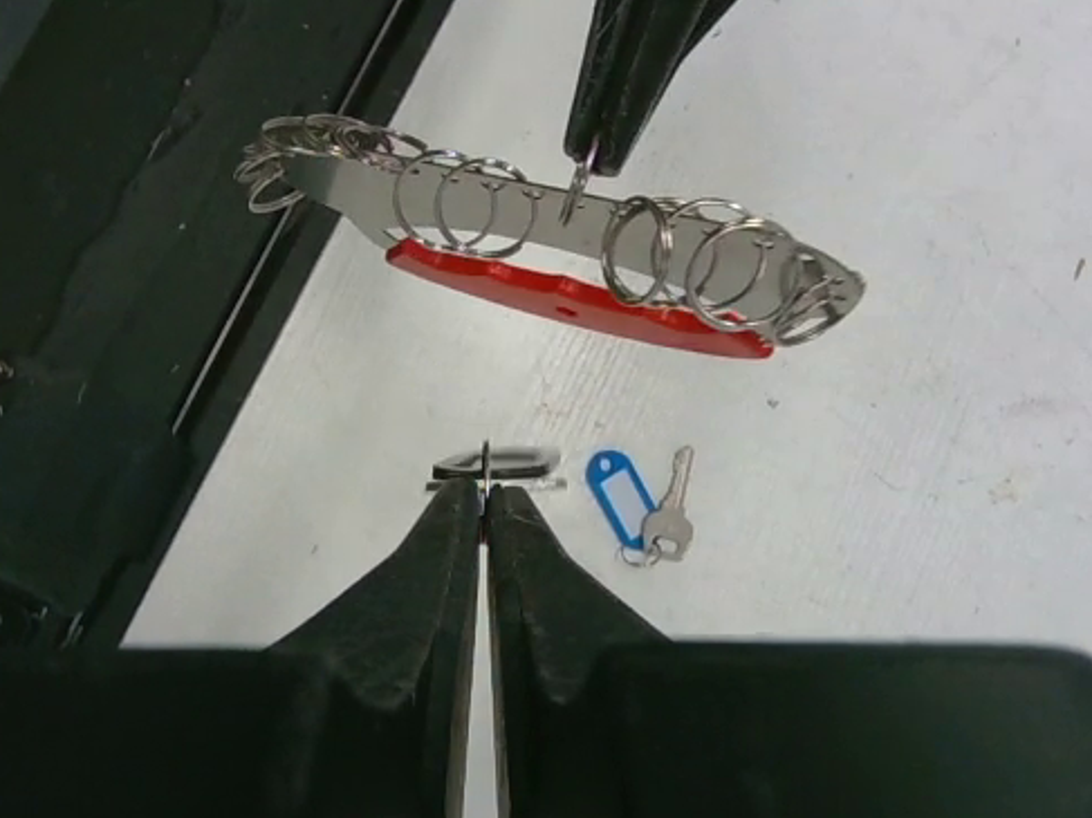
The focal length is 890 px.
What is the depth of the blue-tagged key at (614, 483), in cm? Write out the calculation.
Actual span ≈ 3.9 cm
Endpoints: (598, 454), (640, 528)
Span in the image = √((640 - 598)² + (528 - 454)²) = 85 px
Depth = focal length × actual span / span in the image = 890 × 3.9 / 85 = 40.8 cm
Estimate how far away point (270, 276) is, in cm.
40.0
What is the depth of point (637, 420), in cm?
41.2
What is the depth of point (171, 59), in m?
0.398
